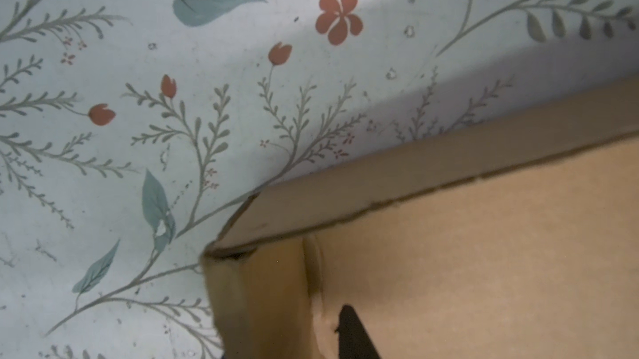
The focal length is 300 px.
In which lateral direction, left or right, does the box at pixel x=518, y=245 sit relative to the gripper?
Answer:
Right, no doubt.
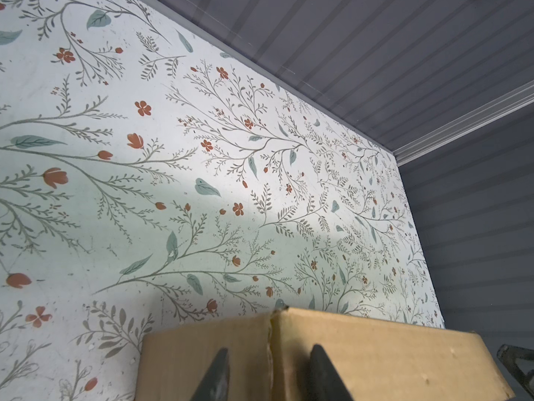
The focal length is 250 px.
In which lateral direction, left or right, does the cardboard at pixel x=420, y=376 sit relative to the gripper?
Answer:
Right, no doubt.
